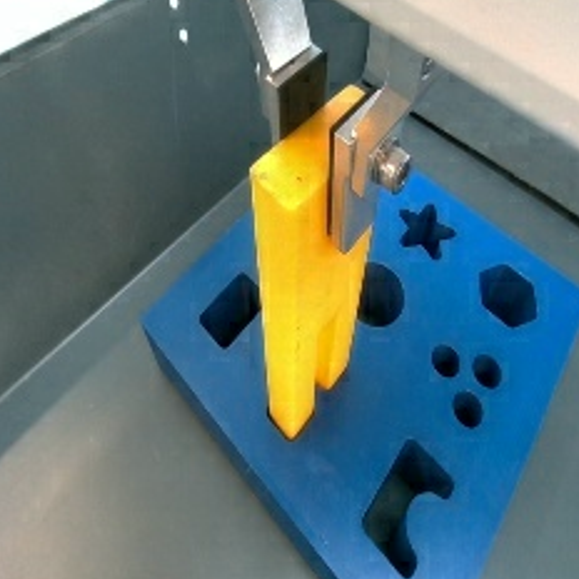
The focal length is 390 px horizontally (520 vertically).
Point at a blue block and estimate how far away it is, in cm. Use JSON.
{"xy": [400, 482], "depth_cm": 26.1}
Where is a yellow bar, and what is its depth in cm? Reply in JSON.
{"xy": [310, 293], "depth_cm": 16.0}
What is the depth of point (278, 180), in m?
0.127
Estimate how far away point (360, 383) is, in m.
0.244
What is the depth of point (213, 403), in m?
0.236
